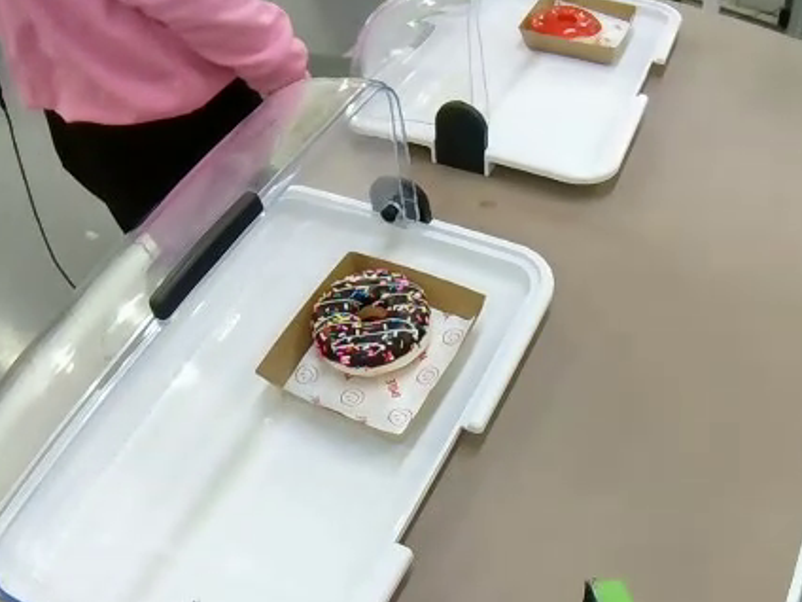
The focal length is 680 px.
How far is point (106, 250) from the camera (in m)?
2.053
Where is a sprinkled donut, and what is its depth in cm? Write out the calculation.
Position in the image: (373, 315)
Edge pixels: (313, 321), (428, 321)
Size in pixels = 428 - 313 = 115 px
Actual size: about 9.0 cm
Depth = focal length * actual size / size in pixels = 680 * 9.0 / 115 = 53.2 cm
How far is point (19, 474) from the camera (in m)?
0.317
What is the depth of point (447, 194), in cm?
64.7
